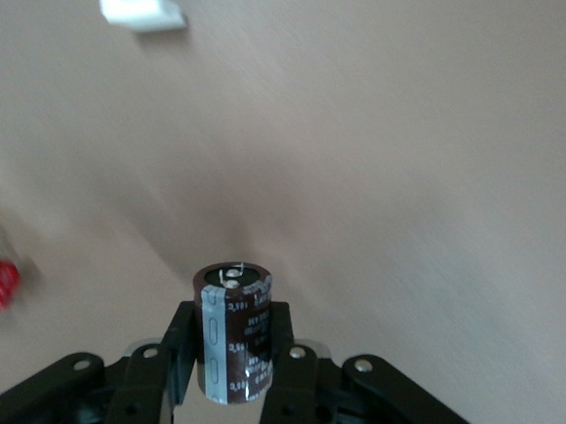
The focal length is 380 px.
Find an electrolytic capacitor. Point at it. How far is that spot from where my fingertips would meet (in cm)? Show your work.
Where the fingertips would meet: pixel (233, 337), depth: about 16.4 cm
Electrolytic capacitor: pixel (232, 291), depth: about 12.9 cm
Ahead = object depth - fingertip depth = 12.9 - 16.4 = -3.5 cm
Right of the fingertips: about 0.2 cm
Down from the fingertips: about -2.9 cm
Straight-line distance = sqrt(ahead^2 + right^2 + down^2) = sqrt((-3.5)^2 + 0.2^2 + (-2.9)^2) = 4.5 cm
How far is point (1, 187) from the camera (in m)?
0.197
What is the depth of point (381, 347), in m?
0.193
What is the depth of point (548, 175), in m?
0.168
